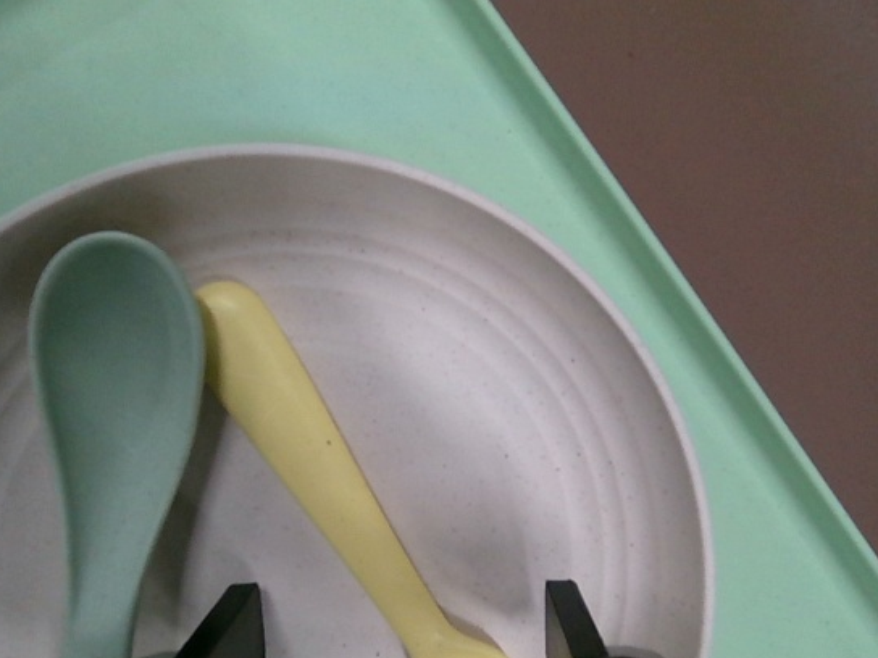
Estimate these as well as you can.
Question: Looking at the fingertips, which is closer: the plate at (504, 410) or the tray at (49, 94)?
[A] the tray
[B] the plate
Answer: [B]

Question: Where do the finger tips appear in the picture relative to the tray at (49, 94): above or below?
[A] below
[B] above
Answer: [A]

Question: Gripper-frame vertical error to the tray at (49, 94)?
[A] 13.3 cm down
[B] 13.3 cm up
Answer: [B]

